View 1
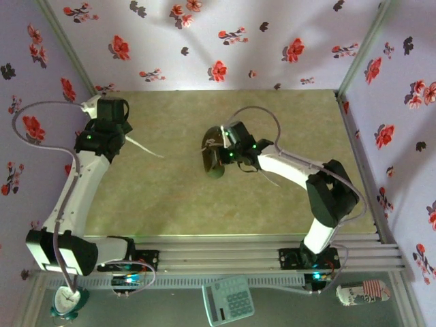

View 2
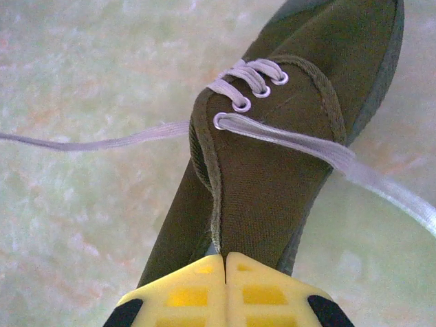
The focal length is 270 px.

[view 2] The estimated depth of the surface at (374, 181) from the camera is 17cm.
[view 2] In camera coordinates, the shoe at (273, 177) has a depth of 12cm.
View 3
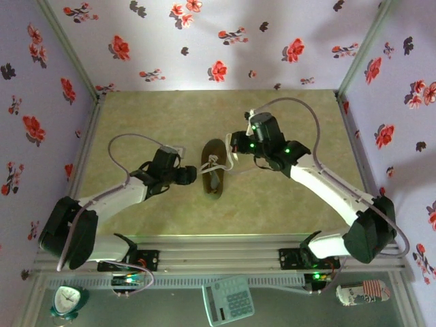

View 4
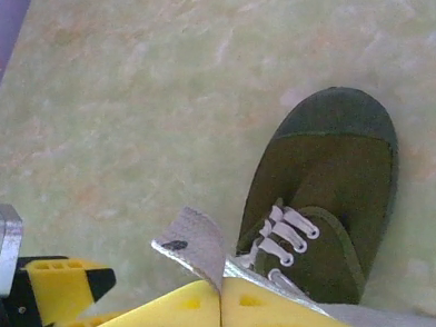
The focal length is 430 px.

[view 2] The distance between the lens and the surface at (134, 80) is 26cm.
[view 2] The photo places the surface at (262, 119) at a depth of 12cm.
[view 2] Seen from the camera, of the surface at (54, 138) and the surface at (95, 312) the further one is the surface at (54, 138).
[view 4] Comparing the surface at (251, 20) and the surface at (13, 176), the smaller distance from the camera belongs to the surface at (251, 20).
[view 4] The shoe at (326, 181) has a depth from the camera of 28cm.
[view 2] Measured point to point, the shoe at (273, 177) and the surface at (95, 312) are 21cm apart.
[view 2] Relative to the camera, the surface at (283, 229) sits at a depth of 12cm.
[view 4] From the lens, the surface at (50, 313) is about 30cm away.
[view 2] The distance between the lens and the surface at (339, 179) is 18cm.
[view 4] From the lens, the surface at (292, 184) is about 30cm away.
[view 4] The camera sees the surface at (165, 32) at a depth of 48cm.
